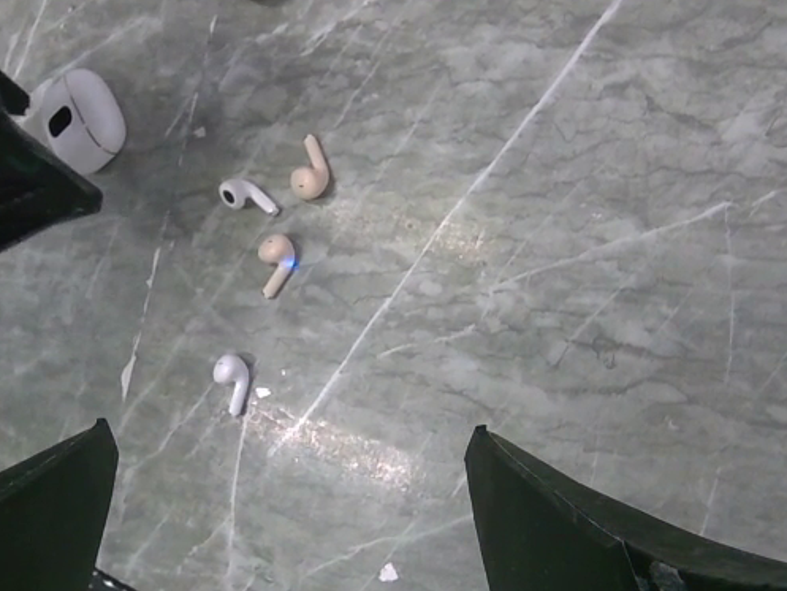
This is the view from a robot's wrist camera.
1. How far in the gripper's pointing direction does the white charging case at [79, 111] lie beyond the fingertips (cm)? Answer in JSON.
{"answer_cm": 26}
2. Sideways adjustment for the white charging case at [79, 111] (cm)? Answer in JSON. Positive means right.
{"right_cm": -13}
